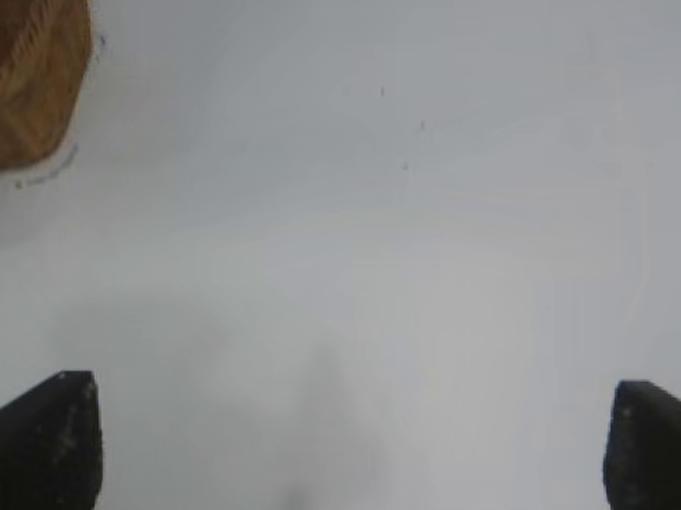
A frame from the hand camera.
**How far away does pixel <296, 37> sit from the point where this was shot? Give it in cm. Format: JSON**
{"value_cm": 55.0}

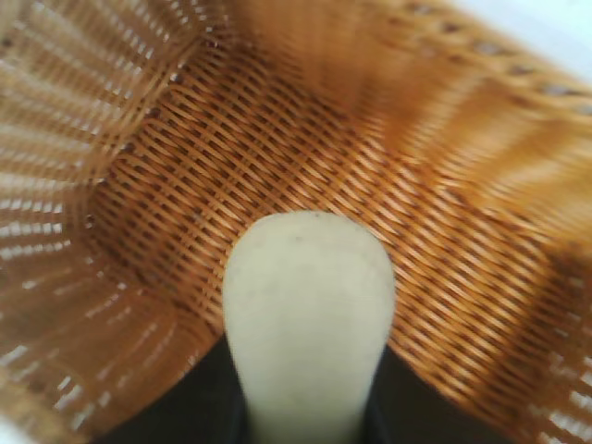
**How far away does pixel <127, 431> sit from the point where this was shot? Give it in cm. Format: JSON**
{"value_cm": 6.5}

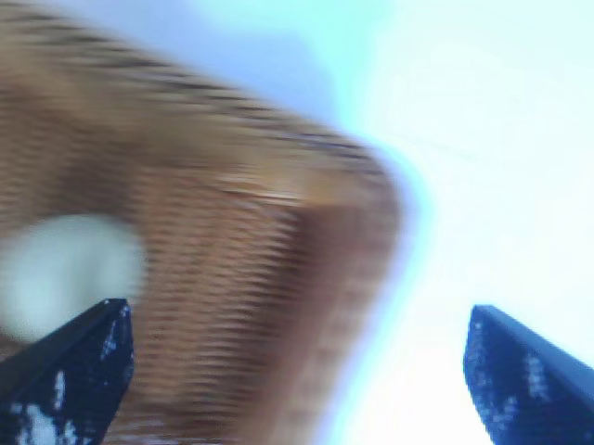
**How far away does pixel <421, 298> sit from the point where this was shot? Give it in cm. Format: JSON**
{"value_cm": 24.1}

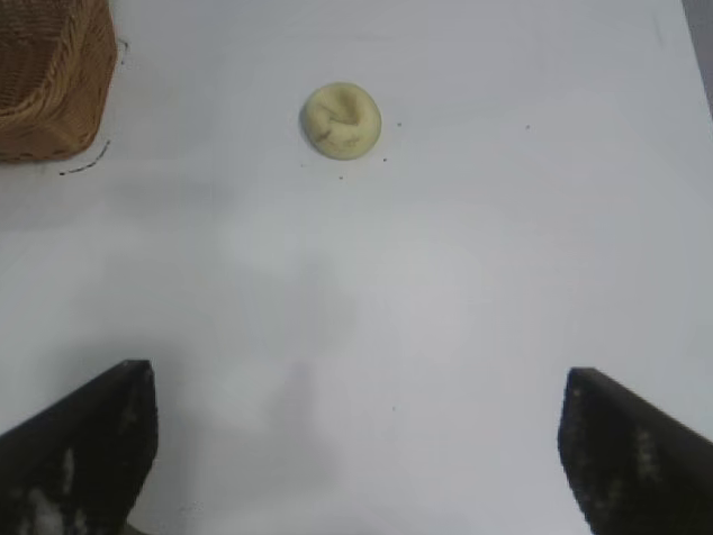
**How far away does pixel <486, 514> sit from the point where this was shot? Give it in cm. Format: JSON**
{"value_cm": 33.2}

